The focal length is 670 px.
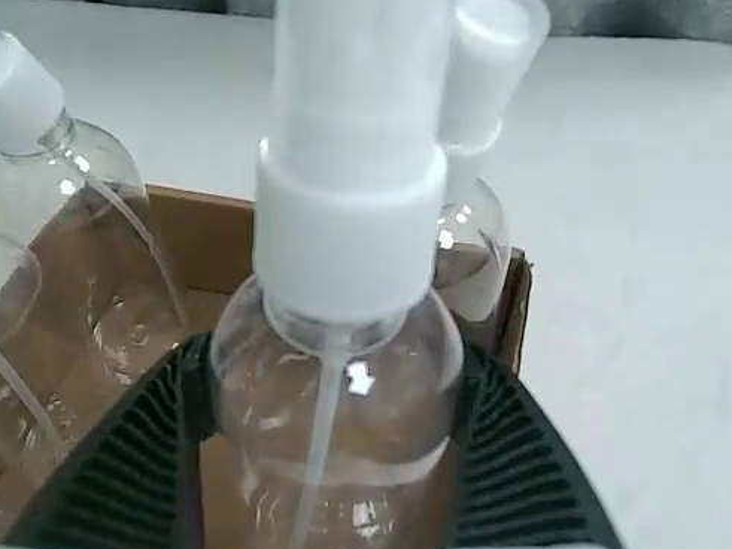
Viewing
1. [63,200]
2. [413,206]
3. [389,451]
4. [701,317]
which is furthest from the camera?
[701,317]

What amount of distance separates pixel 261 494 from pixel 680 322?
200 millimetres

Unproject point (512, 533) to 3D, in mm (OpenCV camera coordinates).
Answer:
(19, 34, 88)

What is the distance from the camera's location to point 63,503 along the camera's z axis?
8.9cm

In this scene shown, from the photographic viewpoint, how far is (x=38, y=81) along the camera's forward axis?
0.16m

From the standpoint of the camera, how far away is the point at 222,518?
21.8cm

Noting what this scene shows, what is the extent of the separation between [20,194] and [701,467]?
0.744 feet

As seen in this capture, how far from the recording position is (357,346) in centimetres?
10.8

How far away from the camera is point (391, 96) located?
78mm

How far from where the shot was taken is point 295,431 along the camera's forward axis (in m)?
0.12

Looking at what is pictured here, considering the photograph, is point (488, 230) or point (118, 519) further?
point (488, 230)

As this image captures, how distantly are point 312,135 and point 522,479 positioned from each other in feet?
0.19

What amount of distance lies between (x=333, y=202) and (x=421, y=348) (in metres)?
0.04

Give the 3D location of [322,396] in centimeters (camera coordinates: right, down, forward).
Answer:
(-0.7, 2.1, 11.3)

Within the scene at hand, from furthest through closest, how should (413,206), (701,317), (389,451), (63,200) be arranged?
(701,317) → (63,200) → (389,451) → (413,206)

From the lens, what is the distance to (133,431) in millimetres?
105

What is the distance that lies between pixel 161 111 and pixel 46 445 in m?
0.22

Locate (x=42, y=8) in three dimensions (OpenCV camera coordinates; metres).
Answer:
(-0.226, -0.186, 0.468)

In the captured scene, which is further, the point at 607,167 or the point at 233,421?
the point at 607,167

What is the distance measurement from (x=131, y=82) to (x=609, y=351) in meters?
0.31

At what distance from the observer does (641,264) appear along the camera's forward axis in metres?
0.29

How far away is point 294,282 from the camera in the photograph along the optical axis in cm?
9.5
